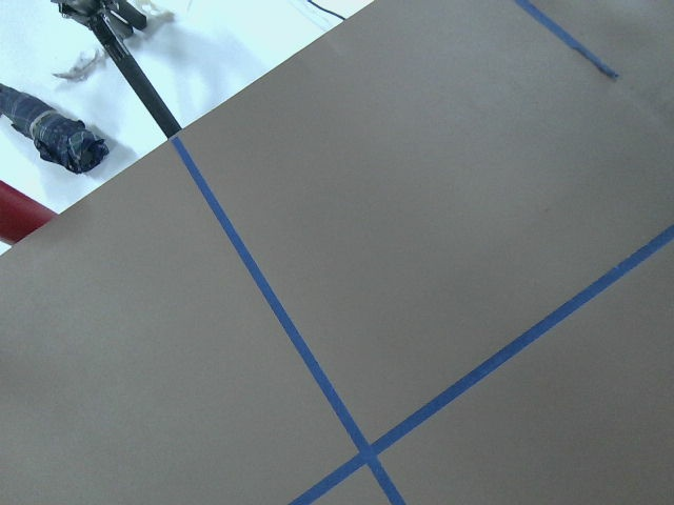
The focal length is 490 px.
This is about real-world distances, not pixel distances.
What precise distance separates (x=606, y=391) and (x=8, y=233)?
2.061ft

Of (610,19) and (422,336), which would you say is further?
(610,19)

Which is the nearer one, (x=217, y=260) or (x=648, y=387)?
(x=648, y=387)

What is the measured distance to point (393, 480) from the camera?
40.0 cm

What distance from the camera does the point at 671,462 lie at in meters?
0.369

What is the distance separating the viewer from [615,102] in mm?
475

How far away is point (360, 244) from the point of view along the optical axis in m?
0.473

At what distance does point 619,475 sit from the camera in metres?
0.372

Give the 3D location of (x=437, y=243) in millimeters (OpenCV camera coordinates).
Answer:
(94, -11, 459)

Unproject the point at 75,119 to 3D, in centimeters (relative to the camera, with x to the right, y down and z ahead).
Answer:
(-41.8, -21.7, 78.0)

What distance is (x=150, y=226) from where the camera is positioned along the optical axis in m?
0.523

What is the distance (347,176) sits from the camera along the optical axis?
1.641 feet

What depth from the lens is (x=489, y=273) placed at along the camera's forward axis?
1.449ft

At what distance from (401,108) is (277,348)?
277 mm

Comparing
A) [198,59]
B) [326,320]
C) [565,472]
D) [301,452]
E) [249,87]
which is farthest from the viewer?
[198,59]

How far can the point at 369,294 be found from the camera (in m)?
0.455

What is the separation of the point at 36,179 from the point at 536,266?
0.742 meters

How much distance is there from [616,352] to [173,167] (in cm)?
46.9

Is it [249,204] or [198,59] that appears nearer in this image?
[249,204]

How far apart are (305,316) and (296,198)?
12.4cm

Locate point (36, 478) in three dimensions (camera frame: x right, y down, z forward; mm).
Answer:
(-281, 209, 455)

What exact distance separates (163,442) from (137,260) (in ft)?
0.608

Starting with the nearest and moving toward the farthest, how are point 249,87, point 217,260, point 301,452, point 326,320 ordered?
1. point 301,452
2. point 326,320
3. point 217,260
4. point 249,87
